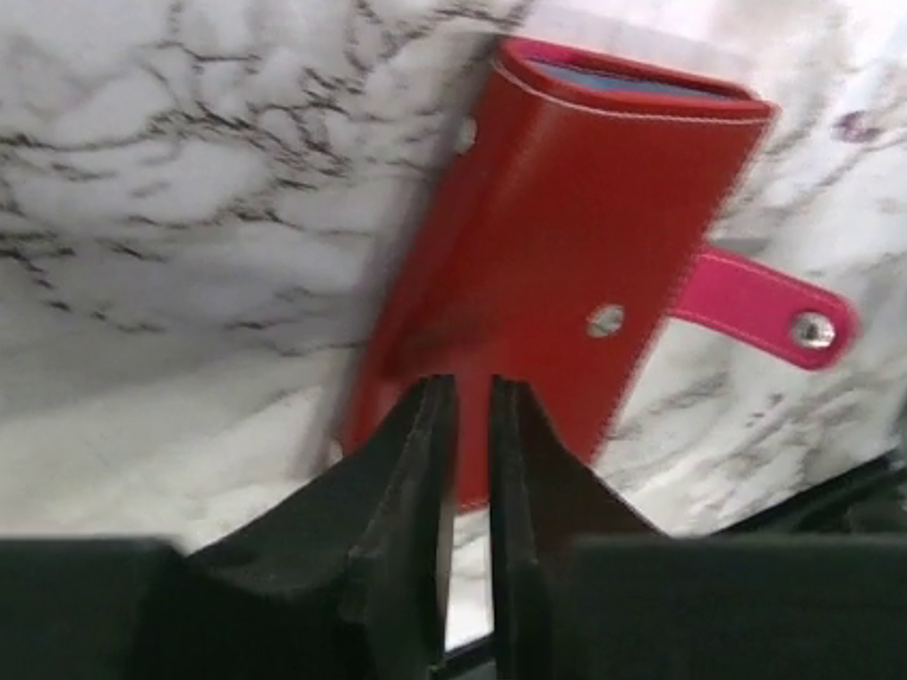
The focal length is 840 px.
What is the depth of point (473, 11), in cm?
12.7
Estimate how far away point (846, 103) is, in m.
0.211
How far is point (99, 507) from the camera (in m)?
0.148
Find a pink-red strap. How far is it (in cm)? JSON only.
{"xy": [734, 296], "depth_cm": 19.9}
